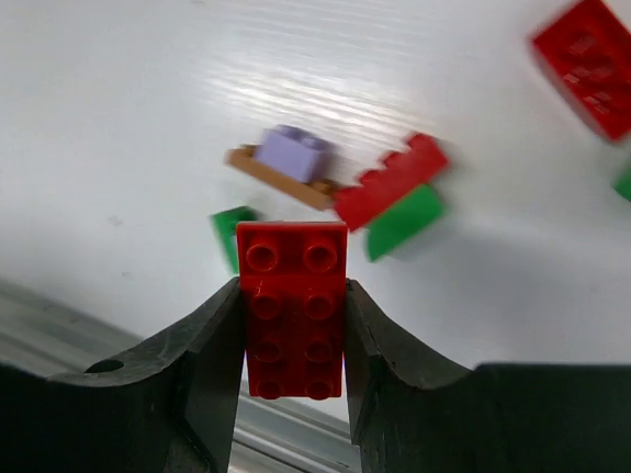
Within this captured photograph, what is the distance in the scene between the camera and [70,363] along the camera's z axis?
35.8cm

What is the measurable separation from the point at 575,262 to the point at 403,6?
0.169m

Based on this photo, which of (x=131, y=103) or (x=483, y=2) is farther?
(x=131, y=103)

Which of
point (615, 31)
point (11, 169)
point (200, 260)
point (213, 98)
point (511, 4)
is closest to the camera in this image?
point (615, 31)

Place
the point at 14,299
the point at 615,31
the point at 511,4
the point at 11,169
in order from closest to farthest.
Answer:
the point at 615,31
the point at 511,4
the point at 11,169
the point at 14,299

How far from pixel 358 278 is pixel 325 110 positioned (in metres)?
0.104

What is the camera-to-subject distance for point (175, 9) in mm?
270

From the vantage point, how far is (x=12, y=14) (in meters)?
0.304

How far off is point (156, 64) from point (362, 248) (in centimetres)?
18.1

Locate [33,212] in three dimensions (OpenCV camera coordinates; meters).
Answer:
(-0.223, -0.019, 0.334)

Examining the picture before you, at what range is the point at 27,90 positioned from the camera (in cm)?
31.3

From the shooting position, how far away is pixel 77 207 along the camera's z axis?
1.054ft

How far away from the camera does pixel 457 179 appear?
0.797 ft

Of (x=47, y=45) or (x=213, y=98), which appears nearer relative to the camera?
(x=213, y=98)

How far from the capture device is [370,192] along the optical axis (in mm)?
226

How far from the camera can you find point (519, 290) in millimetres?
245

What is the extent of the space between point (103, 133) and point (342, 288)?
0.812 ft

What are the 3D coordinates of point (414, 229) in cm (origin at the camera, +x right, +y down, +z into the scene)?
(5.1, -0.3, 22.4)

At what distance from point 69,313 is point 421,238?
28.5 cm

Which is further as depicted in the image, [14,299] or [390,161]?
[14,299]

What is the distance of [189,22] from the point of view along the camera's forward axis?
269 mm

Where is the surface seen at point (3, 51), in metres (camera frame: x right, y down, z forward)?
(-0.231, -0.137, 0.312)

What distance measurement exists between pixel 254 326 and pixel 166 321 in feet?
0.673
